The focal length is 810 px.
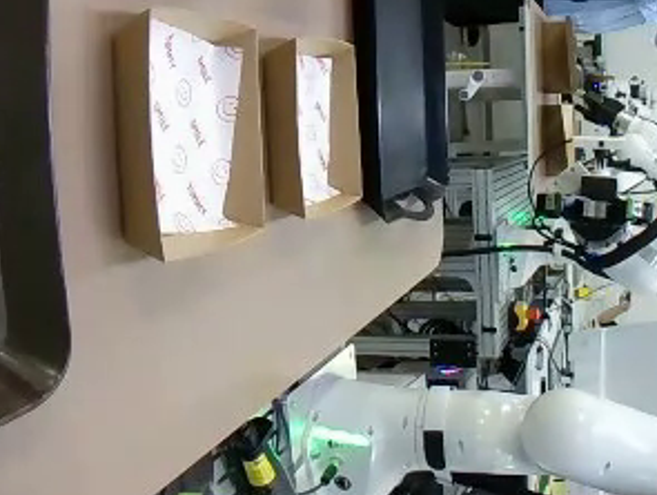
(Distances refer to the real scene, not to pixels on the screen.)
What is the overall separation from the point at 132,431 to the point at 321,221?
0.342m

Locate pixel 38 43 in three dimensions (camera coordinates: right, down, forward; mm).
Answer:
(-140, -94, 360)

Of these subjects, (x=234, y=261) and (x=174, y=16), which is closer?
(x=174, y=16)

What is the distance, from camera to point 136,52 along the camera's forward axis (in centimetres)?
45.7

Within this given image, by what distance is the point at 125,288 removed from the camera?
47.6 centimetres

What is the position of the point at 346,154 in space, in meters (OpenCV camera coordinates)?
(0.016, -0.088, 0.766)

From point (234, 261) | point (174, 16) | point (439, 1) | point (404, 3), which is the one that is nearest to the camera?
point (174, 16)

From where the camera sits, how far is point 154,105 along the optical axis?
493 mm

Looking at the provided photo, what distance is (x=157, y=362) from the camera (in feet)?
1.657

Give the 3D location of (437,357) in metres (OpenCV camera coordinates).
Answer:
(0.361, 0.372, 2.680)

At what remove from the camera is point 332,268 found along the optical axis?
791 millimetres

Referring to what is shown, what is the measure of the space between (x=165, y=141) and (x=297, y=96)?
0.516 ft

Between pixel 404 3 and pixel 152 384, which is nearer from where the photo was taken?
pixel 152 384

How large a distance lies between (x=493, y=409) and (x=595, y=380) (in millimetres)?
1776

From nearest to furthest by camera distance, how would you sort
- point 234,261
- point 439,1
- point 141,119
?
point 141,119 → point 234,261 → point 439,1

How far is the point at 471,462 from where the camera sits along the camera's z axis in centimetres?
101.8

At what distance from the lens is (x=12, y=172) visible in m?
0.368

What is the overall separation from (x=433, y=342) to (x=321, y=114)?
6.659 feet

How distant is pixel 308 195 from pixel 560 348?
7.972 ft

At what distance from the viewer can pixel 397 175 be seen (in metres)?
0.909

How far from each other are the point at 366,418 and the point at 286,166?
501 mm

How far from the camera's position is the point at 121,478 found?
45.9 centimetres
